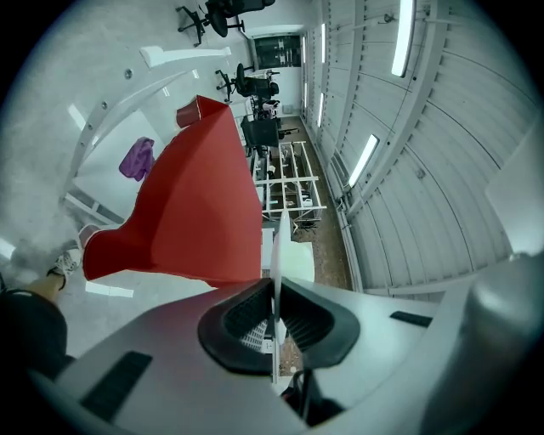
Find the depth of the spot at pixel (391,221).
1: 1.8 metres
2: 3.3 metres
3: 10.8 metres
4: 5.9 metres
1
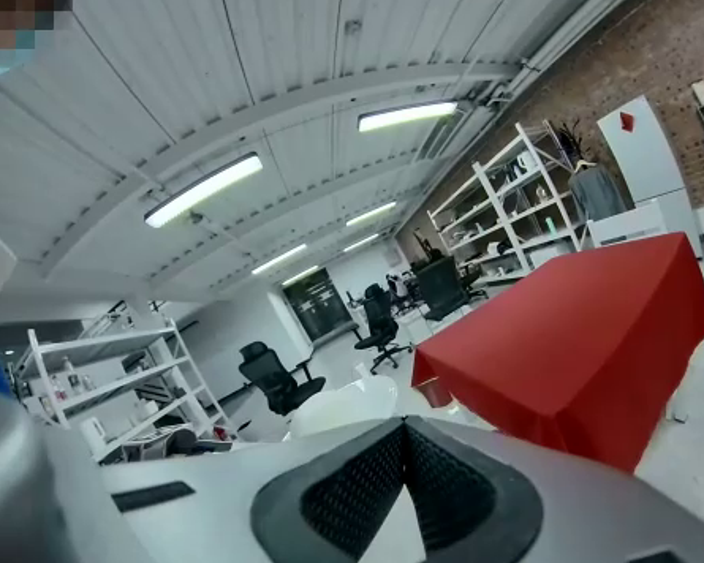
Find the depth of the spot at pixel (556,215).
1: 19.9 metres
2: 4.7 metres
3: 9.7 metres
4: 2.3 metres
4
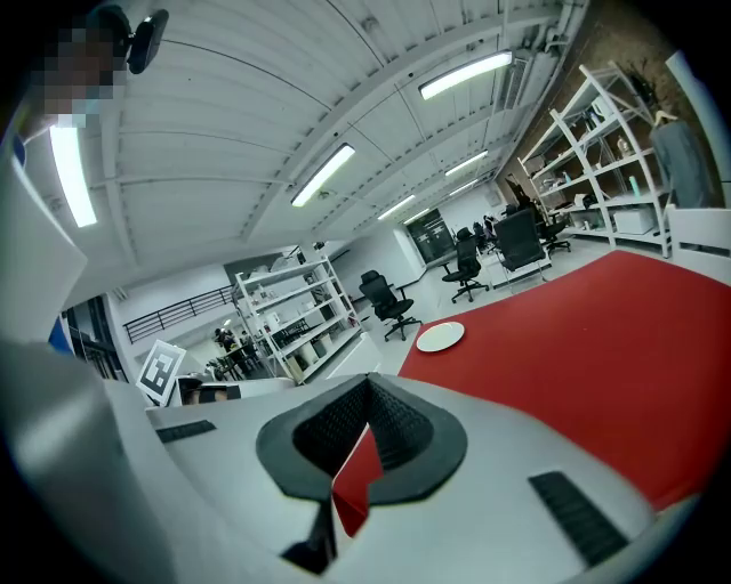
Find the depth of the spot at pixel (501,167).
1: 3.5 metres
2: 29.9 metres
3: 14.7 metres
4: 7.2 metres
1
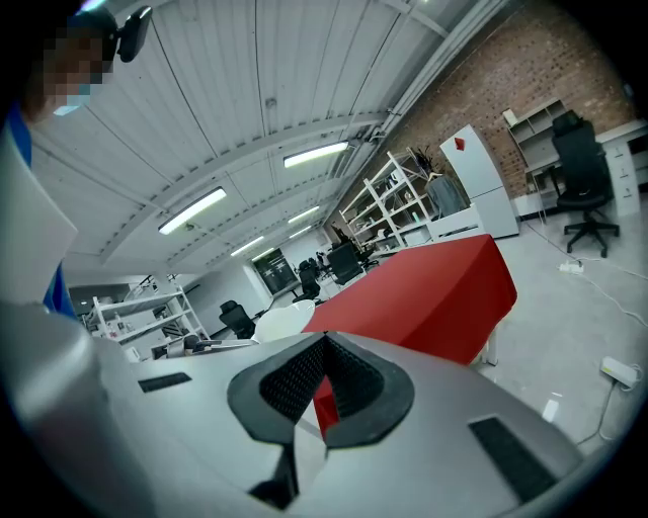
Find the depth of the spot at pixel (222,158).
1: 1.6 metres
2: 2.8 metres
1
